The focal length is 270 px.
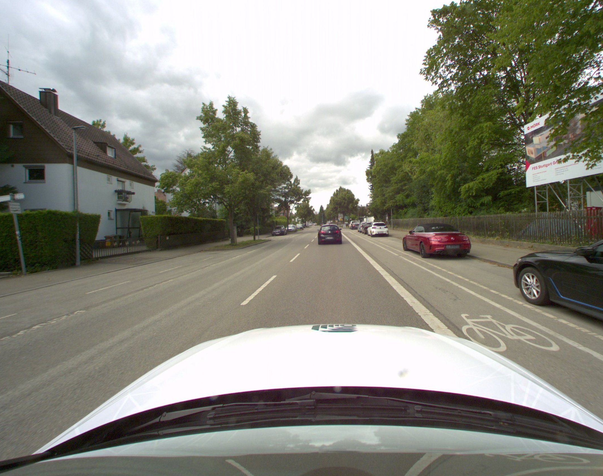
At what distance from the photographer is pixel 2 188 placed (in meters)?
18.5

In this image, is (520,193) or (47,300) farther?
(520,193)

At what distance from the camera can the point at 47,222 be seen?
39.7ft

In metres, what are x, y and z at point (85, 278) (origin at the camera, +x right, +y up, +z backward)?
(-7.68, -1.41, -10.83)

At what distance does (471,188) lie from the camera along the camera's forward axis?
15.2 metres

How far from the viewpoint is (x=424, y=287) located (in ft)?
20.0

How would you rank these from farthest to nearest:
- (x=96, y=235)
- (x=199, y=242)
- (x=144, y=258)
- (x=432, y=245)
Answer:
(x=199, y=242) → (x=144, y=258) → (x=96, y=235) → (x=432, y=245)

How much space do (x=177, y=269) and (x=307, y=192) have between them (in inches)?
1538

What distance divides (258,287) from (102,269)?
9.34m

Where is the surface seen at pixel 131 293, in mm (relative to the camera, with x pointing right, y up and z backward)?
(-4237, -1350, -7506)

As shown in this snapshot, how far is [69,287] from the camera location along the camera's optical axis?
30.0ft

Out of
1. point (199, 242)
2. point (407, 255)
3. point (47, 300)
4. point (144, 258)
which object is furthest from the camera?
point (199, 242)

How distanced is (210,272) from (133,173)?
19900 millimetres

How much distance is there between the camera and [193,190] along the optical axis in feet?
62.3

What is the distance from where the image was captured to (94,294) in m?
7.69

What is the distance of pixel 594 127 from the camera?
5.29 m

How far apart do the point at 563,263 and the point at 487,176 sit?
1303cm

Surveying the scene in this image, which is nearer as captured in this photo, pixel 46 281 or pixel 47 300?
pixel 47 300

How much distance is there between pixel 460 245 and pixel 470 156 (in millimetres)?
10703

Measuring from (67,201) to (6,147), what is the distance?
437 cm

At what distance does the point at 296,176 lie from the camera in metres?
50.2

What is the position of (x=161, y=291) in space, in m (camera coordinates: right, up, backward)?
(-3.45, -1.29, -7.36)
